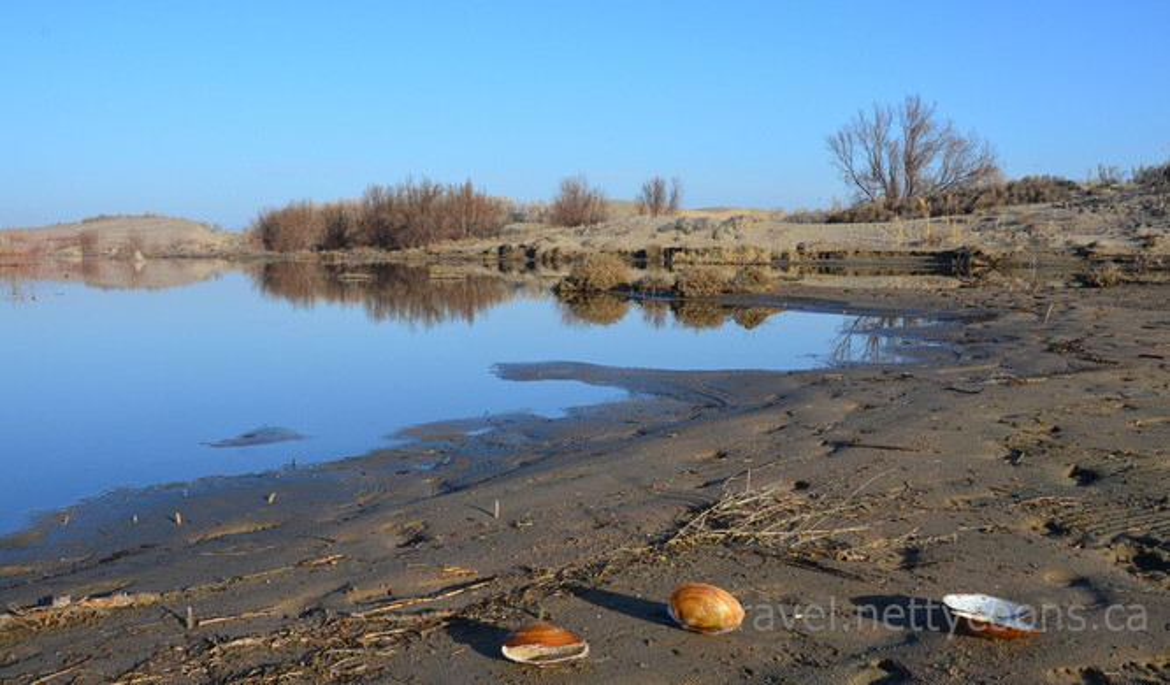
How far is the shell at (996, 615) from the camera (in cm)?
304.1
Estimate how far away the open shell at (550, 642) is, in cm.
281.4
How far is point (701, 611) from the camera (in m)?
3.03
